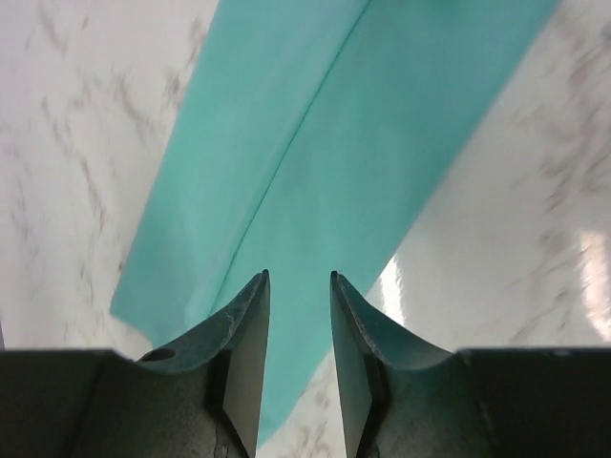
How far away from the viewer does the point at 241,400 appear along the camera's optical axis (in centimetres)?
8.5

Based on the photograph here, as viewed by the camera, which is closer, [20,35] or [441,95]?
[441,95]

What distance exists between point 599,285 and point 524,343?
5.1 cm

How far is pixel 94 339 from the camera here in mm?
423

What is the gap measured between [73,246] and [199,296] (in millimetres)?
195

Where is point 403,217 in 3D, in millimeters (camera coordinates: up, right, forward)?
(8, 64, 241)

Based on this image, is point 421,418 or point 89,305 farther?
point 89,305

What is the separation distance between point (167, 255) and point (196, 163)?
3.66 inches

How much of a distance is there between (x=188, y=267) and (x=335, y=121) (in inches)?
7.36

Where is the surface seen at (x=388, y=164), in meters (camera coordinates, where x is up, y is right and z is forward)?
(0.042, 0.054, 0.241)

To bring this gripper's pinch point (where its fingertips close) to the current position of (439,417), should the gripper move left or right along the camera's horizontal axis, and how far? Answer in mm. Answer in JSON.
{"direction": "right", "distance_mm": 17}

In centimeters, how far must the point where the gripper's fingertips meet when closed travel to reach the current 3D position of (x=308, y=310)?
14.1

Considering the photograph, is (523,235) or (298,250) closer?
(523,235)

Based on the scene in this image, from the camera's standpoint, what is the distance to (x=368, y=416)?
6.7 centimetres

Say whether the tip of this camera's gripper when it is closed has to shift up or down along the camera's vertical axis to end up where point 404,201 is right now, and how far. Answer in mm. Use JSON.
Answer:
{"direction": "up", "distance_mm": 39}

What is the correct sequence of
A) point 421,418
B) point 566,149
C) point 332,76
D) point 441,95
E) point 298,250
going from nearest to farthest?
point 421,418
point 566,149
point 441,95
point 332,76
point 298,250

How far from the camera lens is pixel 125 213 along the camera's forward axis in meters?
0.37

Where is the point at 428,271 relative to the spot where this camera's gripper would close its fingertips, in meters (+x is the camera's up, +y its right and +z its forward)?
(-0.006, 0.082, 0.090)

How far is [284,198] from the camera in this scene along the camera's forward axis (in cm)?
28.3

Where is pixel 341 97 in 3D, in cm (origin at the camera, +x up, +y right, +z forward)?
(8.9, 2.5, 25.1)

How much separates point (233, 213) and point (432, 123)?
0.17 m

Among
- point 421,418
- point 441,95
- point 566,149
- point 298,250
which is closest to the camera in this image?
point 421,418

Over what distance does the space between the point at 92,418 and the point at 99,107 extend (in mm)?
415

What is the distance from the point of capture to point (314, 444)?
0.967ft

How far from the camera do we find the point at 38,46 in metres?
0.41

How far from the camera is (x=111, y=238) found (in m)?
0.39

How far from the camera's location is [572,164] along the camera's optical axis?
19.7 centimetres
